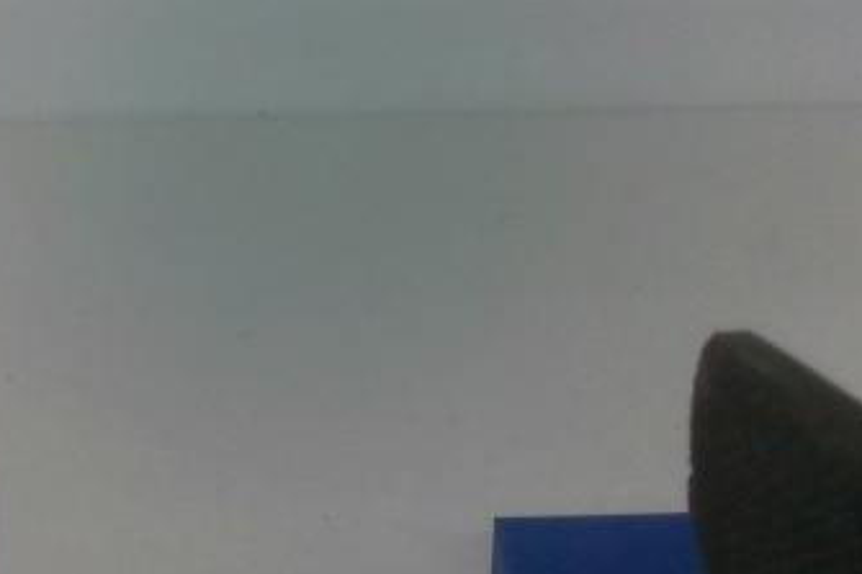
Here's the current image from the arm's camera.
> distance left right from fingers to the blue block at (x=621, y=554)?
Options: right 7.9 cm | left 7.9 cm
right 7.9 cm
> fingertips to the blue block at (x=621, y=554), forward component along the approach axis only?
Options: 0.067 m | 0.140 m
0.140 m
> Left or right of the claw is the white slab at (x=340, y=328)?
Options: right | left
right
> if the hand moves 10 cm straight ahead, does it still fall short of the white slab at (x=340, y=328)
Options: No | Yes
Yes
